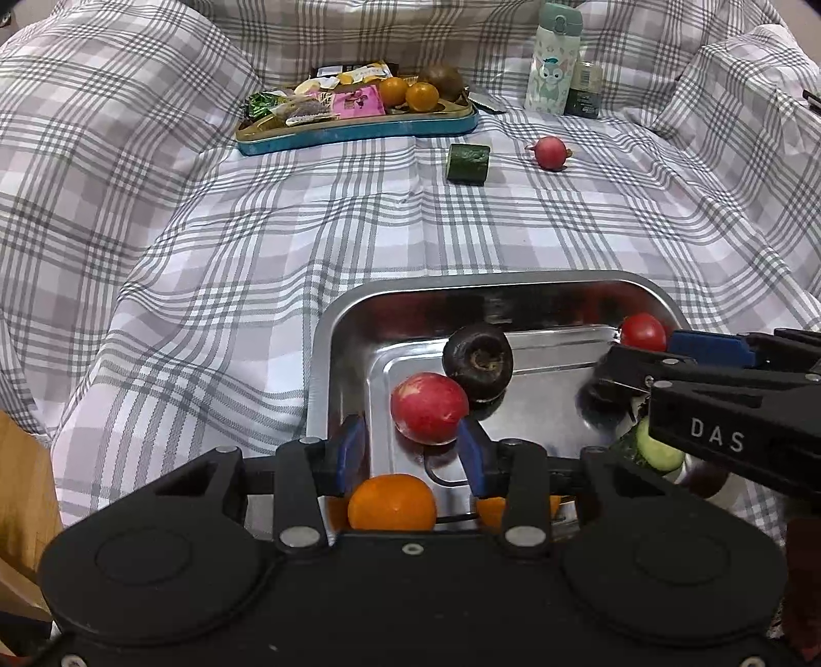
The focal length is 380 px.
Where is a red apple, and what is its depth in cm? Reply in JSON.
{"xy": [428, 409], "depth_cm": 18.6}
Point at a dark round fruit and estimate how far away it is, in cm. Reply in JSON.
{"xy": [478, 366], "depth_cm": 21.4}
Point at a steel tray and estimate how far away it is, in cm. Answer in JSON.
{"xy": [329, 328], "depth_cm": 22.4}
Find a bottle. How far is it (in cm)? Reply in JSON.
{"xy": [555, 59], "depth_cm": 40.5}
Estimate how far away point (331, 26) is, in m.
0.417
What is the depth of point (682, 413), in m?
0.106
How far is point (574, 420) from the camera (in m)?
0.218
